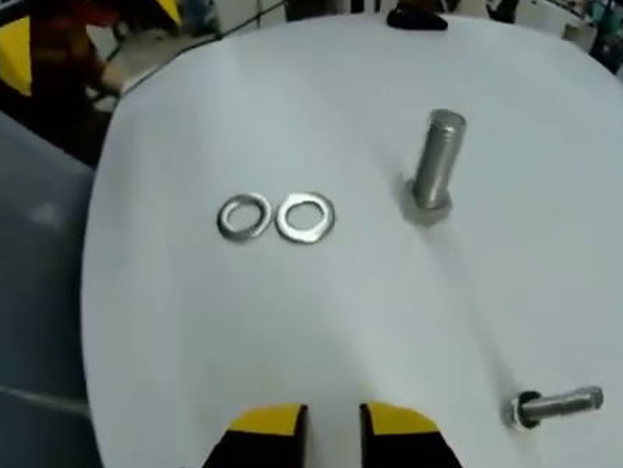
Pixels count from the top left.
Work out how far the small silver washer at (317,232) is from the camera's viewpoint. A rough figure will do.
The distance between the lens and the small silver washer at (317,232) is 7 inches.
